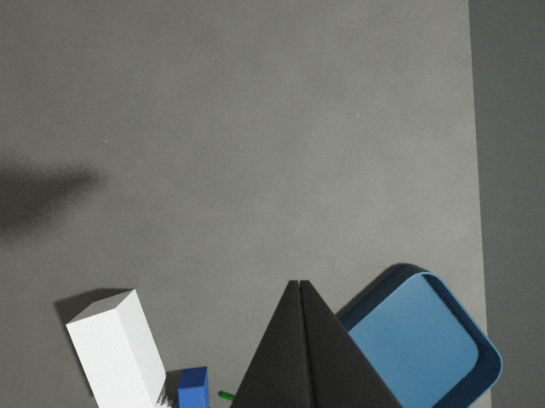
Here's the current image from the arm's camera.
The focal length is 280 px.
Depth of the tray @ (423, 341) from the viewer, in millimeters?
Approximately 405mm
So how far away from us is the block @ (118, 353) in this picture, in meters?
Approximately 0.302m
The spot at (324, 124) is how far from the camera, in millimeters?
Approximately 367mm
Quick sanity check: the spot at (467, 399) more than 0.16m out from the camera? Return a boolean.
True
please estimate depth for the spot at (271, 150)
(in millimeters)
Approximately 362mm
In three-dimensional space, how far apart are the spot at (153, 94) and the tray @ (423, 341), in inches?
Approximately 19.6in
